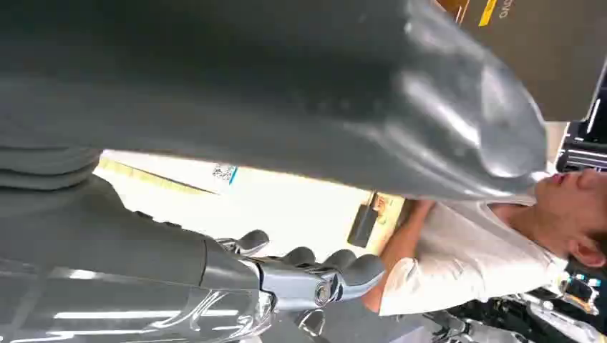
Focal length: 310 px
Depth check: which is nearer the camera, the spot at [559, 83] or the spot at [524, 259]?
The spot at [559, 83].

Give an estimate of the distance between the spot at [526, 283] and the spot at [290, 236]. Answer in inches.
18 inches.

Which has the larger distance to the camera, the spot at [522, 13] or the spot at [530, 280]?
The spot at [530, 280].

